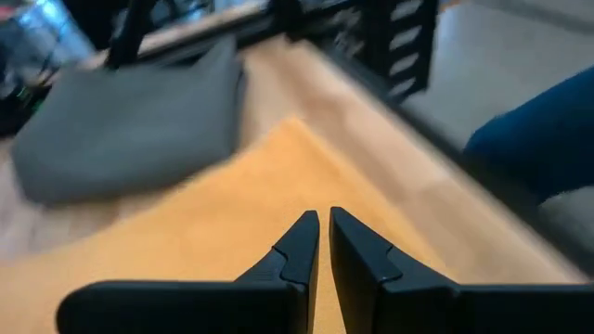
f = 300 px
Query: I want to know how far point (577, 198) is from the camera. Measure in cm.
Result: Approximately 101.2 centimetres.
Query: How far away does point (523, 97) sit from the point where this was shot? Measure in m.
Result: 1.367 metres, roughly.
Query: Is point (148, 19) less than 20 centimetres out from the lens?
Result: No.
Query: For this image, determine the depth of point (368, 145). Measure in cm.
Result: 23.8 centimetres, roughly.
